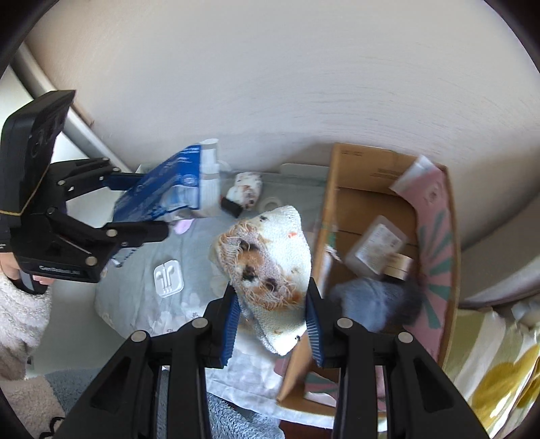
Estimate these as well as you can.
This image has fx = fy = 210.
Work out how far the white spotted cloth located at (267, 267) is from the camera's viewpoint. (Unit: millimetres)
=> 113 mm from the camera.
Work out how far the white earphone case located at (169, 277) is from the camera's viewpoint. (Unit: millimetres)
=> 323 mm from the camera.
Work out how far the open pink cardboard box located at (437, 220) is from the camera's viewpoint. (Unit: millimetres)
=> 207 mm from the camera.
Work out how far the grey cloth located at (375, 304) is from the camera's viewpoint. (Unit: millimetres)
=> 190 mm from the camera.
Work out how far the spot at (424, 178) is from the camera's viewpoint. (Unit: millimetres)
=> 229 mm from the camera.
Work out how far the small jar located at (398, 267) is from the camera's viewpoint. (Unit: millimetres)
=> 207 mm from the camera.
